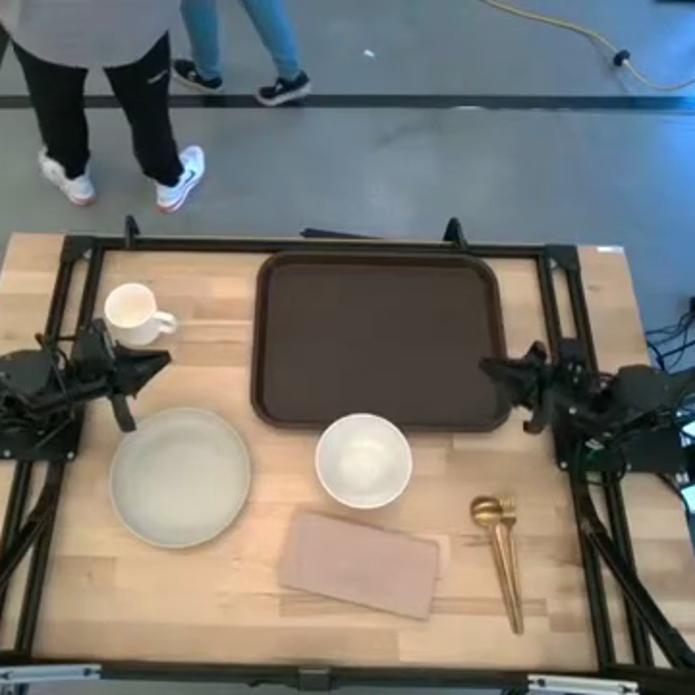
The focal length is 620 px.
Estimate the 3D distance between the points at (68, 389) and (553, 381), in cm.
67.0
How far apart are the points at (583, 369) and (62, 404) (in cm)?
70.9
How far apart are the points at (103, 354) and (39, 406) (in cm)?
12.2
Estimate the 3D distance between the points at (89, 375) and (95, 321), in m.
0.11
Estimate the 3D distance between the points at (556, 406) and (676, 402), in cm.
21.8
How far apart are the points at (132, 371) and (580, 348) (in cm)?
61.8
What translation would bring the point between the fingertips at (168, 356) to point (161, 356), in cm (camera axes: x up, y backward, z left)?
0.0, 0.2, 1.1
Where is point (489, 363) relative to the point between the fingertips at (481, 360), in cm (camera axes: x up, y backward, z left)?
-0.5, 1.3, -0.7
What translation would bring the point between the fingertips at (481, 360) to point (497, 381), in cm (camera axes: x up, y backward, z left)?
-3.0, 1.0, -1.9
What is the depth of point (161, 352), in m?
0.92
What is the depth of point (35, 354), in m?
0.79
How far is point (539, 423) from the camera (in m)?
0.79
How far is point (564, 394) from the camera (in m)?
0.84
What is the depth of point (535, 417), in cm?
79.2
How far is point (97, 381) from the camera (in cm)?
85.6
